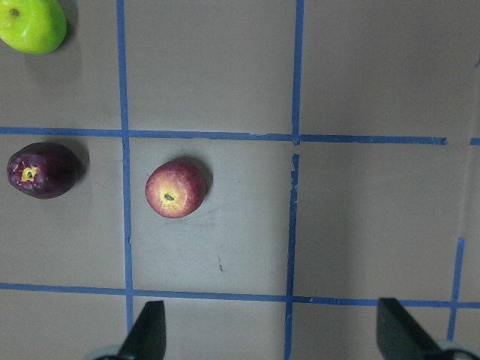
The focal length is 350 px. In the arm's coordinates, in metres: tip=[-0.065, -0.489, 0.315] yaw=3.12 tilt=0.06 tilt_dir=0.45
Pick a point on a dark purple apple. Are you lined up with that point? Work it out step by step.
Dark purple apple: at (42, 170)
Going straight down, the gripper lands at: (264, 189)
Gap right in the image ≈ -0.276 m
Gap up in the image ≈ 0.038 m
Image right, in the arm's axes = (cos(yaw), sin(yaw)) = (cos(3.12), sin(3.12)) = (-1.000, 0.022)
Image up, in the arm's axes = (-sin(yaw), cos(yaw)) = (-0.022, -1.000)
Move = gap right × image right + gap up × image up = -0.276 × (-1.000, 0.022) + 0.038 × (-0.022, -1.000) = (0.275, -0.044) m
Goal = tip + move = (-0.065, -0.489) + (0.275, -0.044) = (0.210, -0.533) m
Length of the move = √(0.275² + (-0.044)²) = 0.278 m
Lined up (within 0.02 m)? 0.278 ≥ 0.02, so no
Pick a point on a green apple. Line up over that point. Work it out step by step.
Green apple: at (32, 24)
Going straight down, the gripper lands at: (264, 189)
Gap right in the image ≈ -0.280 m
Gap up in the image ≈ 0.216 m
Image right, in the arm's axes = (cos(yaw), sin(yaw)) = (cos(3.12), sin(3.12)) = (-1.000, 0.022)
Image up, in the arm's axes = (-sin(yaw), cos(yaw)) = (-0.022, -1.000)
Move = gap right × image right + gap up × image up = -0.280 × (-1.000, 0.022) + 0.216 × (-0.022, -1.000) = (0.275, -0.222) m
Goal = tip + move = (-0.065, -0.489) + (0.275, -0.222) = (0.210, -0.711) m
Length of the move = √(0.275² + (-0.222)²) = 0.353 m
Already lined up (within 0.02 m)? 0.353 ≥ 0.02, so no
